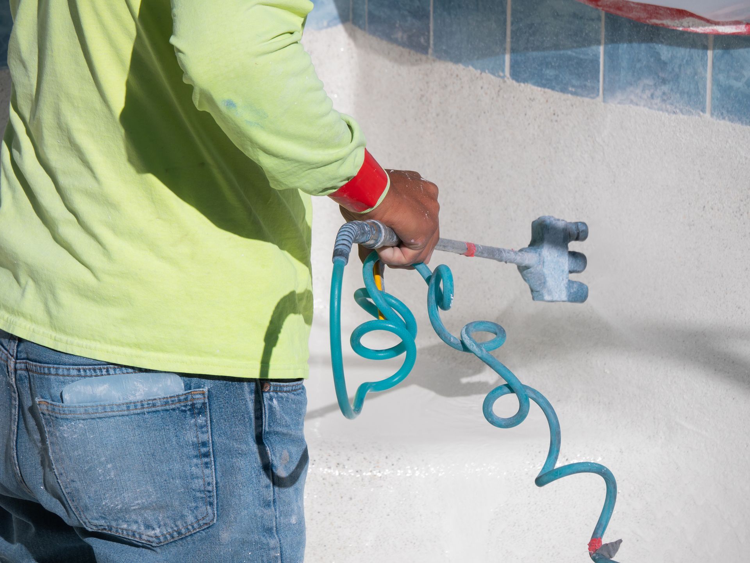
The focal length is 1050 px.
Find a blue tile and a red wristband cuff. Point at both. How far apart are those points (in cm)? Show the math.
Blue tile: at (655, 67), depth ≈ 154.1 cm
Red wristband cuff: at (363, 186), depth ≈ 93.1 cm
Offset in the image plane ≈ 48.1 cm
Depth offset = 154.1 − 93.1 = 61.0 cm
Straight-line distance = √(offset in the image plane² + depth offset²) = √(48.1² + 61.0²) = 77.7 cm
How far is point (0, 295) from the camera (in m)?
0.966
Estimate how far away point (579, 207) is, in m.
1.661
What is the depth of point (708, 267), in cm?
148.3
